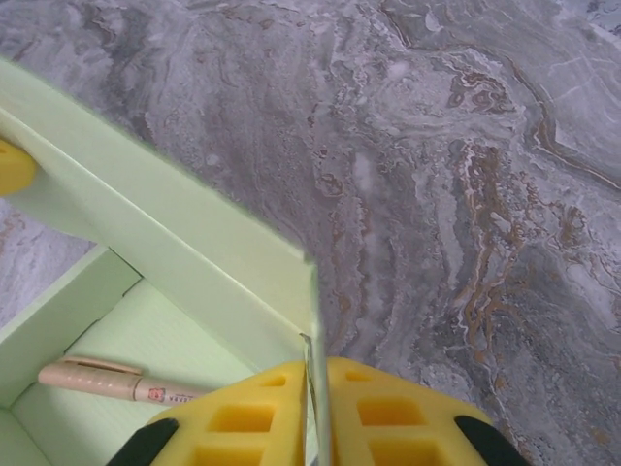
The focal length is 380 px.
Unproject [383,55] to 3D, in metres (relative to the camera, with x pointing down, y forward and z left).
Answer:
(-0.154, 0.328, -0.063)

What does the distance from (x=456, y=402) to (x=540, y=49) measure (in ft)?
1.15

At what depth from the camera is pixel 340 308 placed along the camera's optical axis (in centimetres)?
22.6

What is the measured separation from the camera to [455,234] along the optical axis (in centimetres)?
24.2

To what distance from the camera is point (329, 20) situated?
35.9 cm

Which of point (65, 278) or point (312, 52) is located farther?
point (312, 52)

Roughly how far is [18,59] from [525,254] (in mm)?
481

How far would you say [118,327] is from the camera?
22.8 cm

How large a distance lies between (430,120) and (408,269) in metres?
0.12

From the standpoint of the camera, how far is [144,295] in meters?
0.24

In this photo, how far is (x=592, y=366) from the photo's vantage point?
0.652 ft

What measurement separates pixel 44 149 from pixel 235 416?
5.06 inches

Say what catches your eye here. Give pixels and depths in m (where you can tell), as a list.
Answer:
- box wall (175, 243)
- pen (116, 383): 0.202 m

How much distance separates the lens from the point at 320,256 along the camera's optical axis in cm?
24.3

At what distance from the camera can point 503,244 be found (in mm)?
236

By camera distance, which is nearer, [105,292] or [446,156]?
[105,292]

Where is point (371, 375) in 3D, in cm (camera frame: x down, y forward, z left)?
(3.0, 8.0, -1.3)

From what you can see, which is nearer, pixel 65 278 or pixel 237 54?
pixel 65 278
